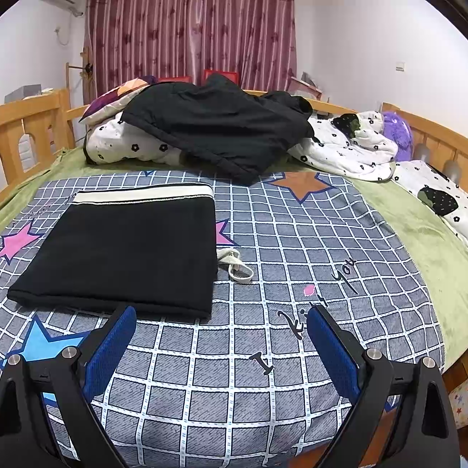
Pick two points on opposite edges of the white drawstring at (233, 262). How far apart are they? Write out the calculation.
Physical span ≈ 6.4 cm
Opposite edges: (221, 248), (249, 282)
Span in pixels = √((249 - 221)² + (282 - 248)²) = 44 px
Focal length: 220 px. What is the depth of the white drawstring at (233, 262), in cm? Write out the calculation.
Distance = focal length · physical span / span in pixels = 220 · 6.4 / 44 = 32.0 cm
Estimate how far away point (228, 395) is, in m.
0.182
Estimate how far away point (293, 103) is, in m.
0.744
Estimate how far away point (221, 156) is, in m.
0.533
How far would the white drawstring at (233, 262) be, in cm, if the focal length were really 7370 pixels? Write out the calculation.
Distance = focal length · physical span / span in pixels = 7370 · 6.4 / 44 = 1072.0 cm
